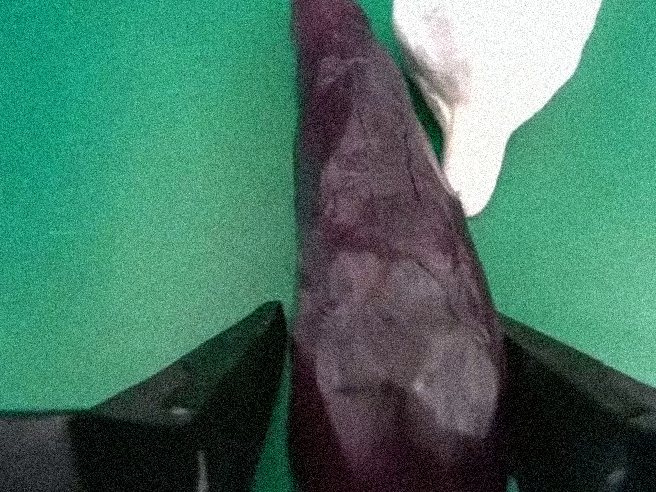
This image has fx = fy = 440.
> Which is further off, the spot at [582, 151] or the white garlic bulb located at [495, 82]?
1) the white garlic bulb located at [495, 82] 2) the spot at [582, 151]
2
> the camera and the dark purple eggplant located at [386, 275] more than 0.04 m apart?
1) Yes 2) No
1
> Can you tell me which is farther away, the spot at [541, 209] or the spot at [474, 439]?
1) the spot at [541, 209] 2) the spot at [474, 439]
1
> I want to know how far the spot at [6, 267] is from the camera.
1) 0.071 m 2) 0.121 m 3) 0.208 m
2
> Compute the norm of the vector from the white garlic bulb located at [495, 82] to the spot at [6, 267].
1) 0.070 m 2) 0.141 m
2
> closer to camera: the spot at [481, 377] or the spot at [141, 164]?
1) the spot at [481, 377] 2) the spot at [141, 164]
1
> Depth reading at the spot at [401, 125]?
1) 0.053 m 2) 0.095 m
2
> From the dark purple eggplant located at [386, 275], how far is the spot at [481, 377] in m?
0.023 m
